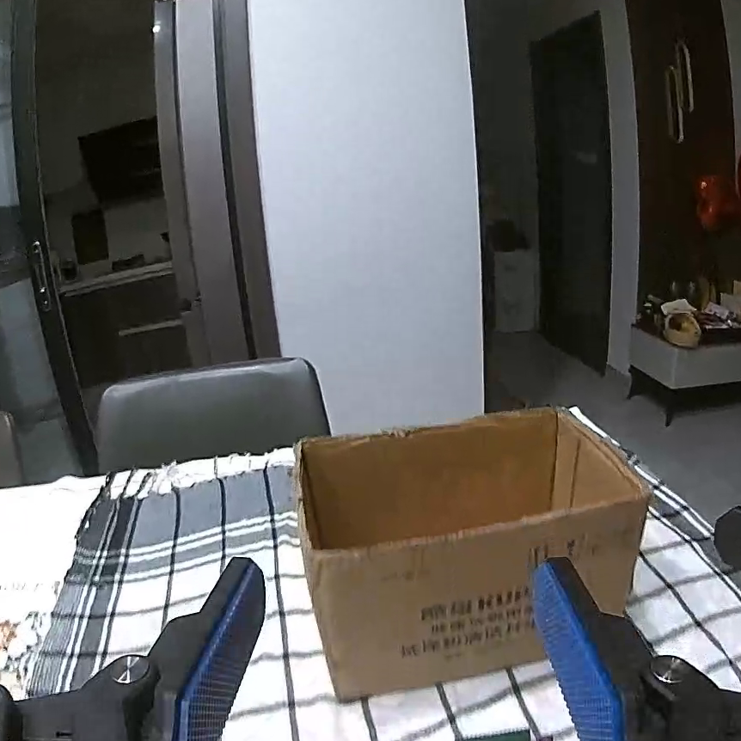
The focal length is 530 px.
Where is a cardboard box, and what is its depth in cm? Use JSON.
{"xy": [421, 566], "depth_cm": 30.9}
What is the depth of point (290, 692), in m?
0.373
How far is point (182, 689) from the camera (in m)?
0.073
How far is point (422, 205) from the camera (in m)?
1.353
